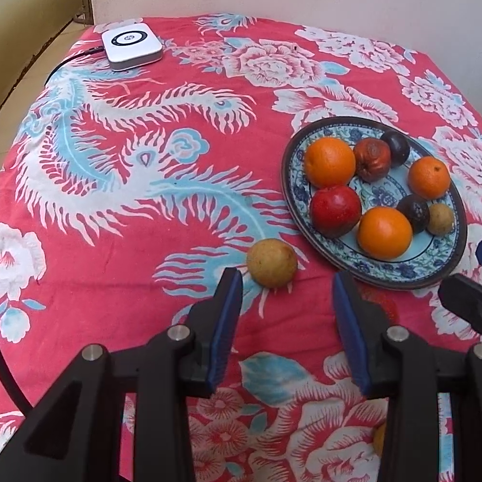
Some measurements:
Input: Work out how far the orange seen at x=384, y=236 is from the camera's viewpoint.
Output: 0.160 meters.
Input: Before I do anything, I need to know how wide the bruised red fruit seen at x=336, y=208 is.
Output: 0.030 meters.
Input: From this vantage point, how far off is the patterned plate seen at x=429, y=258?
Output: 0.183 meters.
